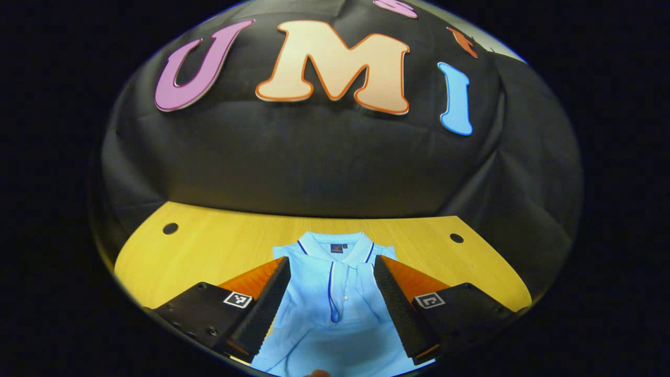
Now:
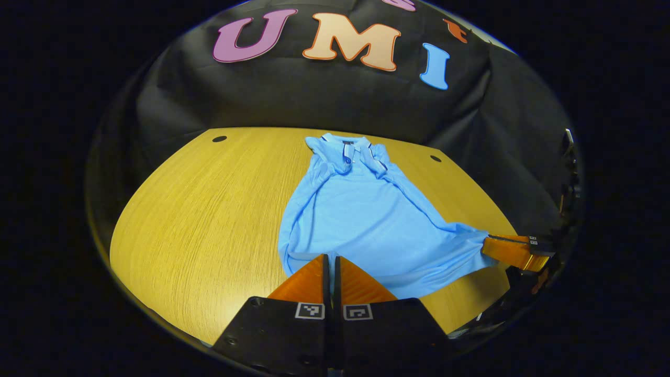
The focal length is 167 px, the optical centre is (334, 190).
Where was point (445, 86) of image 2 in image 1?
[469, 129]
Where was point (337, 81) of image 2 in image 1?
[318, 140]
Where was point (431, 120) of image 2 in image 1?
[451, 180]
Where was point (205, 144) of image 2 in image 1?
[155, 236]
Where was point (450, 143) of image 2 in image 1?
[467, 203]
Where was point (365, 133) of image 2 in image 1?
[364, 217]
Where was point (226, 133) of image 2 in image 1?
[179, 218]
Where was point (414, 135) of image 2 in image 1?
[429, 205]
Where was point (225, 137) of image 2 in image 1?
[176, 226]
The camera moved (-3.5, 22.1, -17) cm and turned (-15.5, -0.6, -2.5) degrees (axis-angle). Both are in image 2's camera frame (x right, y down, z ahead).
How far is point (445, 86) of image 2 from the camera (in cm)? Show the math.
Match in image 1: (469, 129)
Lens distortion: too large to triangulate
Depth ≈ 46.6 cm
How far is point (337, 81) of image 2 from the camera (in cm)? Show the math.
Match in image 1: (318, 140)
Lens distortion: too large to triangulate
Depth ≈ 46.8 cm
